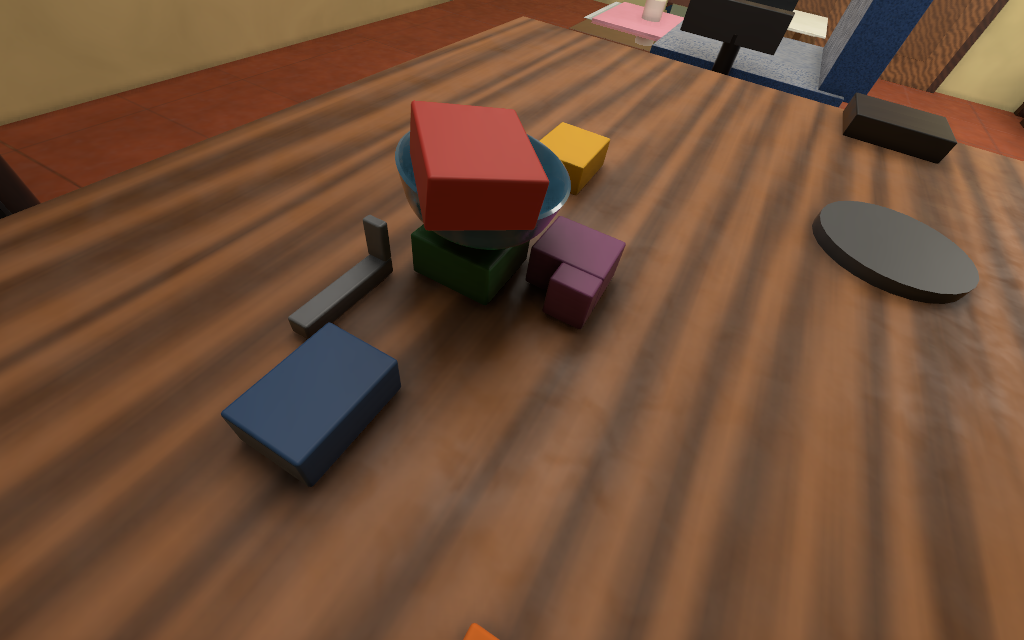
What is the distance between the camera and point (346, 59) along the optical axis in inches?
98.01

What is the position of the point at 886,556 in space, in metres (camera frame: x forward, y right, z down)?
(0.218, 0.193, 0.122)

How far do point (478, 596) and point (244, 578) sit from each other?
101 millimetres

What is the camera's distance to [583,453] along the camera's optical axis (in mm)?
237

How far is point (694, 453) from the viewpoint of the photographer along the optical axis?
0.802 feet

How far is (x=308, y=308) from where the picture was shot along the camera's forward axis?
0.264 meters

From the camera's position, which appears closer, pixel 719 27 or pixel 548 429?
pixel 548 429

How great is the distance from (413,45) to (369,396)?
3192 millimetres

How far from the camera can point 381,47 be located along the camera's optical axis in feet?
8.795

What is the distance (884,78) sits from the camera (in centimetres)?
347.3

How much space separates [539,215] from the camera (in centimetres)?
24.3

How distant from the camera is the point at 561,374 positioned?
0.887 feet

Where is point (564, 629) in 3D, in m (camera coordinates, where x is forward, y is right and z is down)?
(0.183, 0.023, 0.133)

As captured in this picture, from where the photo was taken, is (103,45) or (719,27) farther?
(103,45)

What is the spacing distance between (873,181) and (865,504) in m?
0.446

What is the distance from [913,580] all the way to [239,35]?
122.67 inches

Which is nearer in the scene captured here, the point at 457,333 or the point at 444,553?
the point at 444,553

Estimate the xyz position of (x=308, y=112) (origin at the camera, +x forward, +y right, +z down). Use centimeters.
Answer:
(45.9, -22.0, -22.5)

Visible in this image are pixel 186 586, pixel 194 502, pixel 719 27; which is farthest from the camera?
pixel 719 27

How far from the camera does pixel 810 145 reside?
0.554 m

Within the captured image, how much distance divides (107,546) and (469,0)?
4487mm

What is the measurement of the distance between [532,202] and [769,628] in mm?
227

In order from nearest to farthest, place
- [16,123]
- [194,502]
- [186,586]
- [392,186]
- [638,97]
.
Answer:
[186,586] < [194,502] < [392,186] < [638,97] < [16,123]
